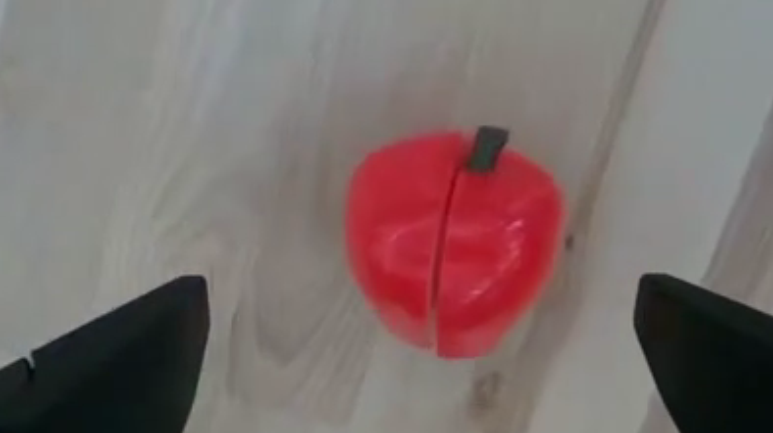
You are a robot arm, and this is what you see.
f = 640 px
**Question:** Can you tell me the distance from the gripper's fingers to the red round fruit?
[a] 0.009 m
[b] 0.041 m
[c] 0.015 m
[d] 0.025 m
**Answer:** b

